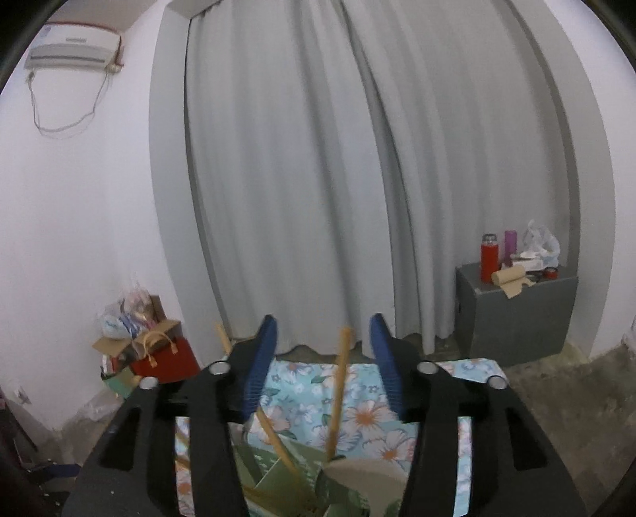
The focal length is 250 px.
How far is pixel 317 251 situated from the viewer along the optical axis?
1140mm

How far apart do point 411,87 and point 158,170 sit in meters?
1.27

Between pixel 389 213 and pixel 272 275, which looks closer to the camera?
pixel 389 213

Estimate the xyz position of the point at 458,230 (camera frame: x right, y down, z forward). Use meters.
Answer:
(0.618, -0.146, 1.009)

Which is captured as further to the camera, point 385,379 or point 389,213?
point 389,213

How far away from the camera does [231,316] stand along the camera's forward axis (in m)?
1.46

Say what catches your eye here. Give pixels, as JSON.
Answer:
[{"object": "wooden chopstick", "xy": [340, 389]}]

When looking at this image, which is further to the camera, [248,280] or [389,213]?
[248,280]

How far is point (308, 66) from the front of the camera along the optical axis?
90.1 centimetres

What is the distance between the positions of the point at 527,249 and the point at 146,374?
1.94 m

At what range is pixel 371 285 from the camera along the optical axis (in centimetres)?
103.5

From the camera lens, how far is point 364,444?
0.24 metres

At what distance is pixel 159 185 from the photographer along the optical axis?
0.99 metres

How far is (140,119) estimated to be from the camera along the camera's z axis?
0.86m

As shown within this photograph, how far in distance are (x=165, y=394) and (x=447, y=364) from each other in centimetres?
40.1

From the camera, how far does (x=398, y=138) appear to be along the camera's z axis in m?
0.81

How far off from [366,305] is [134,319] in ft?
4.04

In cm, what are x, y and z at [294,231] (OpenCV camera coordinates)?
(-14.6, -14.4, 115.1)
